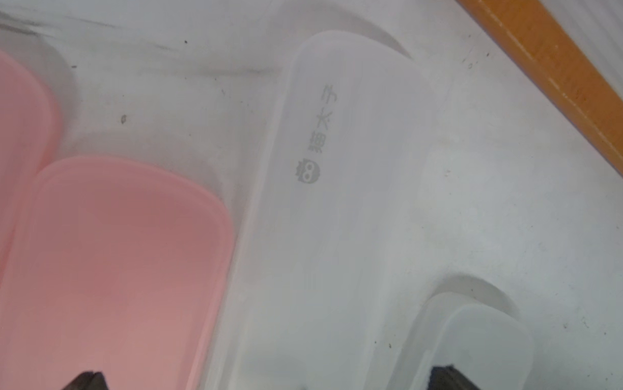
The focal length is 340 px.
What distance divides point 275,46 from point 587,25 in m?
0.181

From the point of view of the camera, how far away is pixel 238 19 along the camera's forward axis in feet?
0.442

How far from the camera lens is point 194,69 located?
129 mm

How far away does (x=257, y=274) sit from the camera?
154 mm

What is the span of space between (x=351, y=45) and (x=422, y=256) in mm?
108

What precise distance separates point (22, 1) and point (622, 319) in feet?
1.284

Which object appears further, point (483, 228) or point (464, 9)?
point (483, 228)

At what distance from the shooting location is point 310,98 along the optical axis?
15.3 cm

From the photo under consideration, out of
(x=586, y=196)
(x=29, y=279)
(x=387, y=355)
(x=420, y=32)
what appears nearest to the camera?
(x=29, y=279)

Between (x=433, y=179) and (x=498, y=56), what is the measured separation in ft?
0.227

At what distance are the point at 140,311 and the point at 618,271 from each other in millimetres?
310

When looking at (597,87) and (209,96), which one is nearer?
(209,96)

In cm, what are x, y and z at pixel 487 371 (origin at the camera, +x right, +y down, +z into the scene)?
(10.4, 10.0, 23.1)

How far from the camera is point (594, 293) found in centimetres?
26.5

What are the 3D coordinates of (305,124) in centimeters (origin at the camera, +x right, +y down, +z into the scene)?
(-0.4, -2.9, 15.3)

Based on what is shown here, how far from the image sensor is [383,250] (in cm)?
18.3

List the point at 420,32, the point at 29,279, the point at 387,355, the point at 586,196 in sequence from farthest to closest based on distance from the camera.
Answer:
the point at 586,196
the point at 387,355
the point at 420,32
the point at 29,279

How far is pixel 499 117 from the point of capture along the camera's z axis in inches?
8.02

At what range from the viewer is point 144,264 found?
123mm

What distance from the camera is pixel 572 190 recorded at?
239 millimetres

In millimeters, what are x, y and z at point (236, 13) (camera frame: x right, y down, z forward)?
(-30, -69, 134)

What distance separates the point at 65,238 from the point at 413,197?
15.8cm

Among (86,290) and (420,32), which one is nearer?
(86,290)
